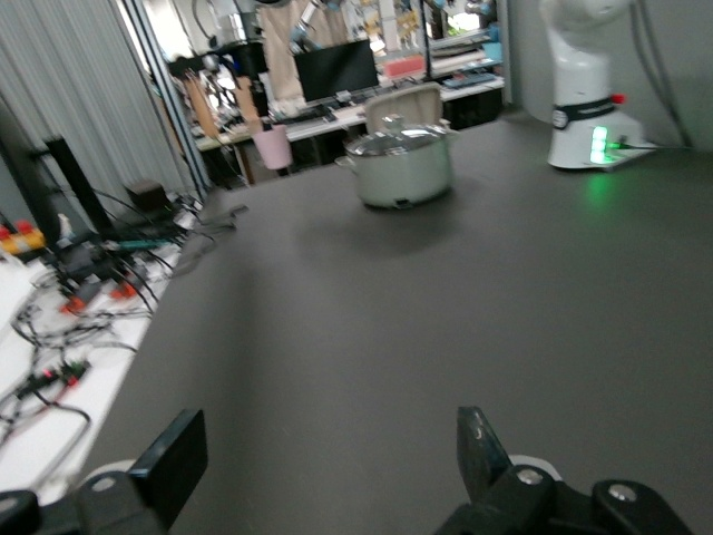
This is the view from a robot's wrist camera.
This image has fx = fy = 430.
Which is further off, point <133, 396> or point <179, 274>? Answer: point <179, 274>
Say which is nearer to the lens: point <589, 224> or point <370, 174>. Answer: point <589, 224>
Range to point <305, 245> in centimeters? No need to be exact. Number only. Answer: 95
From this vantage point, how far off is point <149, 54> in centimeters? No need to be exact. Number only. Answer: 131
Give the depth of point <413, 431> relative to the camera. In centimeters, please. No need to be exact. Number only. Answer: 44
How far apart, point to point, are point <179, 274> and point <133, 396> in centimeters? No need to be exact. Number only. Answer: 41
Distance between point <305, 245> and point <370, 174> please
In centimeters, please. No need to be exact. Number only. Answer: 22
